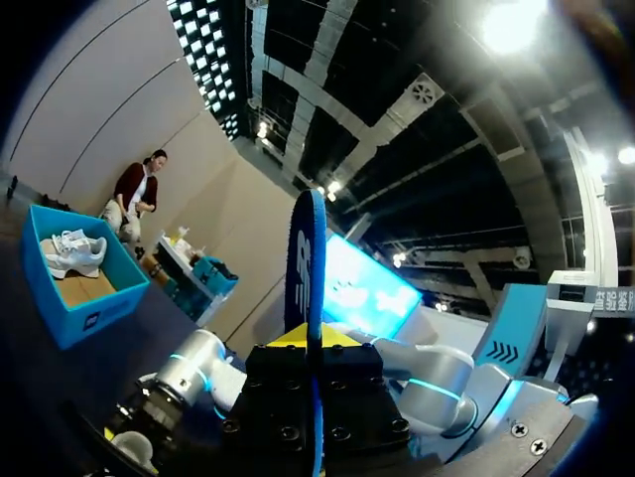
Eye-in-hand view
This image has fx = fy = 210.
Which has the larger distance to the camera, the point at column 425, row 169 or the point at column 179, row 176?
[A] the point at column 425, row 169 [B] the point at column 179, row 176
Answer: [A] the point at column 425, row 169
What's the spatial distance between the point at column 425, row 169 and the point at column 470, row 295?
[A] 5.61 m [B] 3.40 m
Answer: [A] 5.61 m
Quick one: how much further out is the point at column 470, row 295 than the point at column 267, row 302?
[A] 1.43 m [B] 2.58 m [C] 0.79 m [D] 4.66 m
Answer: [D] 4.66 m
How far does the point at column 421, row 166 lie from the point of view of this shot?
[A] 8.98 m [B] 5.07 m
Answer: [B] 5.07 m
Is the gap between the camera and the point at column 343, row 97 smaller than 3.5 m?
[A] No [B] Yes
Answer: [A] No
